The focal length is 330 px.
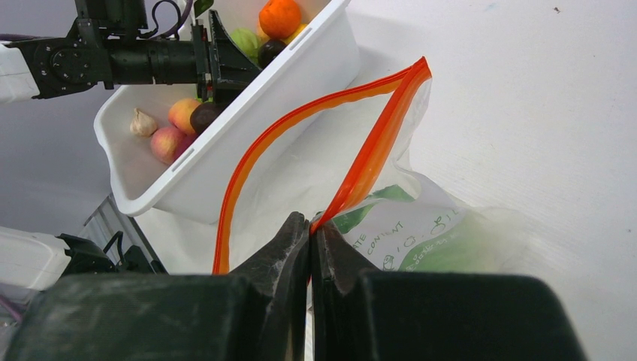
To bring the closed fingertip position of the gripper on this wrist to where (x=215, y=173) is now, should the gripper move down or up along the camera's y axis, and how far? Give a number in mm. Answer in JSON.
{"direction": "up", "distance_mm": 26}

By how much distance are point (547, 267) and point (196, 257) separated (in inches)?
18.22

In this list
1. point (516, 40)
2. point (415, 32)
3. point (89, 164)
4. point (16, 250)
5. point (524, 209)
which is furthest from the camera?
point (89, 164)

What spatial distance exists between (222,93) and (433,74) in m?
0.307

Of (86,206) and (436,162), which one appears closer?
(436,162)

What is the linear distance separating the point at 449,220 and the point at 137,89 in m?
0.559

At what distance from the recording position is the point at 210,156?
415 mm

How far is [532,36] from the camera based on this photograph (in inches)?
16.61

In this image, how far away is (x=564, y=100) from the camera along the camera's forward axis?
1.210ft

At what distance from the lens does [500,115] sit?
396 mm

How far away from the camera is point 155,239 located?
22.78 inches

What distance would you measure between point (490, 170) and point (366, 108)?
200 millimetres

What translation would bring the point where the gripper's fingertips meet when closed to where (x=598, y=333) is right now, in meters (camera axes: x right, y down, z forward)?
(0.243, 0.113, 0.124)

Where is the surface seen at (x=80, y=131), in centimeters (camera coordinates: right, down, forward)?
(-47.2, -9.5, 64.0)

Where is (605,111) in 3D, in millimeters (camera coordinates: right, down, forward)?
(311, -72, 344)

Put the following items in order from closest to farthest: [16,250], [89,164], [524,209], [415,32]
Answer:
[524,209]
[16,250]
[415,32]
[89,164]

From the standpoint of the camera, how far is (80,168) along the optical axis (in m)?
0.668

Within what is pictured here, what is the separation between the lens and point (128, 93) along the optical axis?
0.570 m

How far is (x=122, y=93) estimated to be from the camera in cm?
56.5

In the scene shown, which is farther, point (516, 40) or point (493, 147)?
point (516, 40)

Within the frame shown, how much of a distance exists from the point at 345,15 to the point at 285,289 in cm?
43.6

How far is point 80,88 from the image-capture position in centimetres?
35.9

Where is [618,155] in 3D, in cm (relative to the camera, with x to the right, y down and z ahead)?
(30.4, -2.4, 32.2)

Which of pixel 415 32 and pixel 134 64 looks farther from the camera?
pixel 415 32

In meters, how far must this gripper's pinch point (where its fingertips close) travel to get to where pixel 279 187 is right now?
0.357

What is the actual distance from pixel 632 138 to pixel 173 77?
52.7 cm

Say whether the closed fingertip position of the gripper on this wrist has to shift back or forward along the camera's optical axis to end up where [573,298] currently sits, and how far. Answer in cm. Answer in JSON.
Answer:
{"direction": "forward", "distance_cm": 14.1}
